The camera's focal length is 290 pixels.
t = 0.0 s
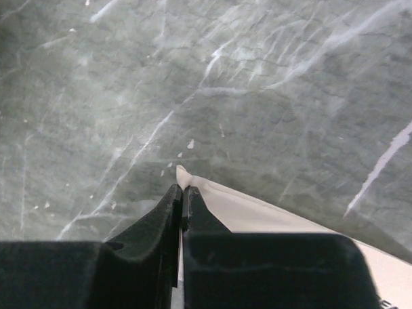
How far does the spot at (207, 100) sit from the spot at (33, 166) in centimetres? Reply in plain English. The actual distance between the spot at (33, 166) and the spot at (207, 100) is close to 15.9cm.
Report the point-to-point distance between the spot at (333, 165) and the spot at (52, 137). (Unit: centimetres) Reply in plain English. The straight-line distance between the spot at (333, 165) and the spot at (52, 137) is 19.8cm.
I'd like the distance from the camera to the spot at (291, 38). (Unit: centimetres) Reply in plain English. The z-distance from the camera to the spot at (291, 38) is 15.6cm.
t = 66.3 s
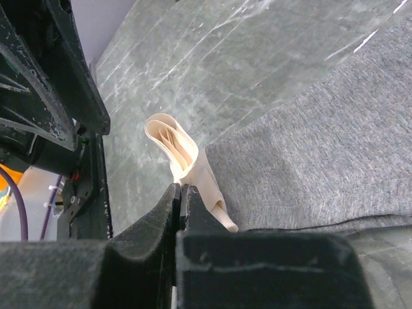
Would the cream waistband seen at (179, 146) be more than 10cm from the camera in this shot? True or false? true
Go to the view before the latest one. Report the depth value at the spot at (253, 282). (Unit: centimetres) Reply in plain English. The spot at (253, 282) appears at a camera distance of 3.1cm.
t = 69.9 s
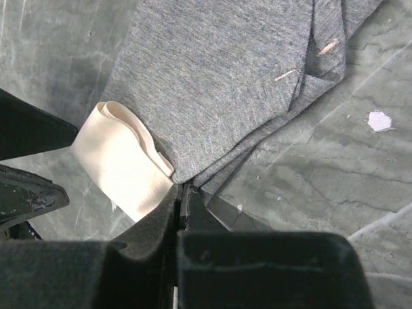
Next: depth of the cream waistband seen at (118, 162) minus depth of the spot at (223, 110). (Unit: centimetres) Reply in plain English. The cream waistband seen at (118, 162) is more remote from the camera than the spot at (223, 110) by 3.3cm.
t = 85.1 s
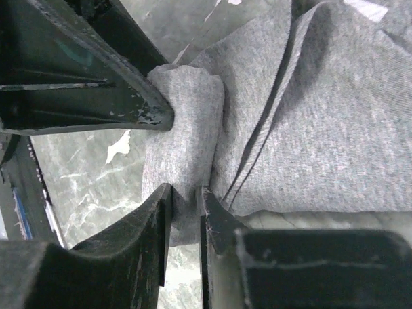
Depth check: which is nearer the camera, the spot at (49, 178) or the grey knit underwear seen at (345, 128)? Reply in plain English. When the spot at (49, 178) and the grey knit underwear seen at (345, 128) are compared by distance to the camera, the closer is the grey knit underwear seen at (345, 128).
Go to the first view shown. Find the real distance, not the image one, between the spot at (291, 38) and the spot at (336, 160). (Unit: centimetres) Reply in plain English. Taking depth into account, the spot at (291, 38) and the spot at (336, 160) are 7.1cm apart.
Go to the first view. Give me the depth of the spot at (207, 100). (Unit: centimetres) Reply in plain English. The range from the camera to the spot at (207, 100) is 17.8cm.
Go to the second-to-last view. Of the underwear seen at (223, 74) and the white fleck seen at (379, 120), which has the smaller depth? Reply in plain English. Depth-wise, of the underwear seen at (223, 74) and the white fleck seen at (379, 120), the nearer is the white fleck.
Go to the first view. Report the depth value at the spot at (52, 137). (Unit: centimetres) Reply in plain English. Along the camera's viewing axis, the spot at (52, 137) is 22.1cm out.
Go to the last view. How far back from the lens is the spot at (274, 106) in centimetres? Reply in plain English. The spot at (274, 106) sits 13.8cm from the camera.
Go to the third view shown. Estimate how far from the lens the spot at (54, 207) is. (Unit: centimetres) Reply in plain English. The depth of the spot at (54, 207) is 15.2cm.
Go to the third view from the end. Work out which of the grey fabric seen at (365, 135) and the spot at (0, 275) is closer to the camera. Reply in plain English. Depth-wise, of the grey fabric seen at (365, 135) and the spot at (0, 275), the nearer is the spot at (0, 275).
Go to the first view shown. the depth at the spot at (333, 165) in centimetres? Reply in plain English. Relative to the camera, the spot at (333, 165) sits at a depth of 16.8cm.
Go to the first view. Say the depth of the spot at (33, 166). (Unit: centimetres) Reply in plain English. The spot at (33, 166) has a depth from the camera of 23.5cm.
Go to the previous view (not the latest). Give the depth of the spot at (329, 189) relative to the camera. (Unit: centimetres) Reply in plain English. The distance from the camera to the spot at (329, 189) is 11.3cm.
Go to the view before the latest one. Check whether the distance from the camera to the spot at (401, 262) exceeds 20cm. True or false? false
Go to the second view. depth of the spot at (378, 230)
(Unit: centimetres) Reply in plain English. In camera coordinates, the spot at (378, 230) has a depth of 13.3cm.
